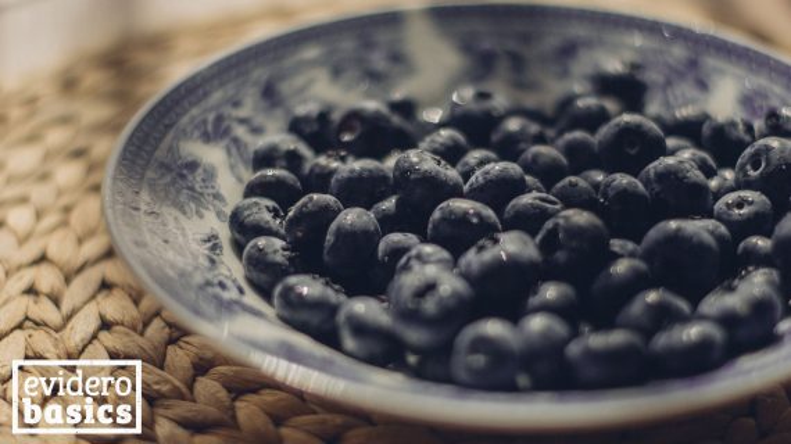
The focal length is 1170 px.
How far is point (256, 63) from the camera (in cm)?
26.5
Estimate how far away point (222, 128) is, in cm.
25.0
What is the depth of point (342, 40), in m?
0.281
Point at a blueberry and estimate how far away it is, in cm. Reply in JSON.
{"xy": [429, 307], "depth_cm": 19.2}
